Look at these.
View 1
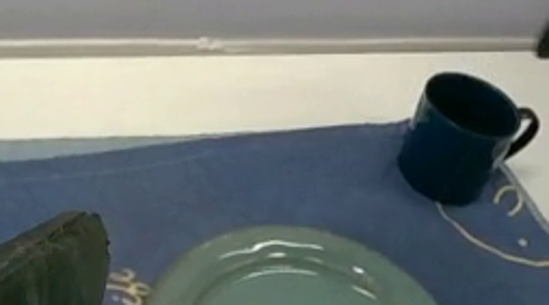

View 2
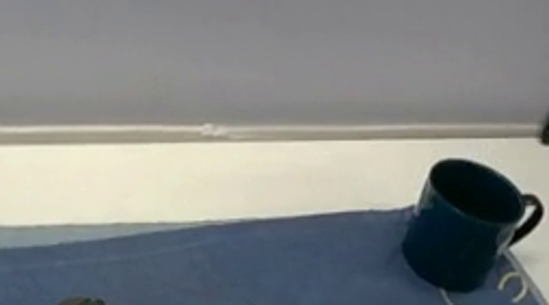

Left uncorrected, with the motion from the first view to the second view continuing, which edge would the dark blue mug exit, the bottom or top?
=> bottom
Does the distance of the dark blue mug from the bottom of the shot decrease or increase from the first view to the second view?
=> decrease
